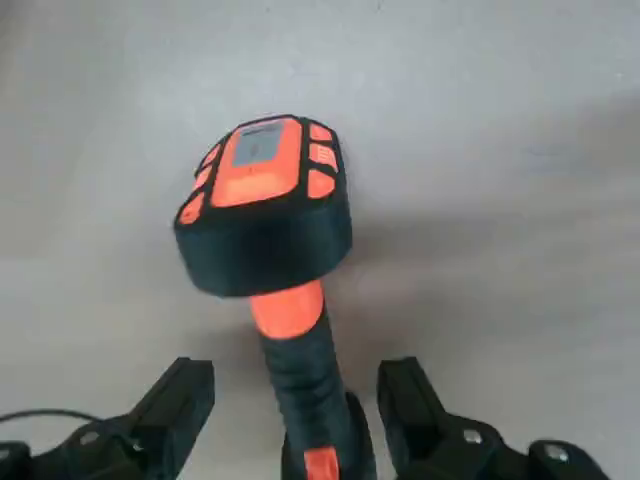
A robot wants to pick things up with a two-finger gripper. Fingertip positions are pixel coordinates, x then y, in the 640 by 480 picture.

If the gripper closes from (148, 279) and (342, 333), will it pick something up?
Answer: No

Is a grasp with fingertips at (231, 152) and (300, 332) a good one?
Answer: No

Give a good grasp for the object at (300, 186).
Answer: [[164, 213], [367, 187]]

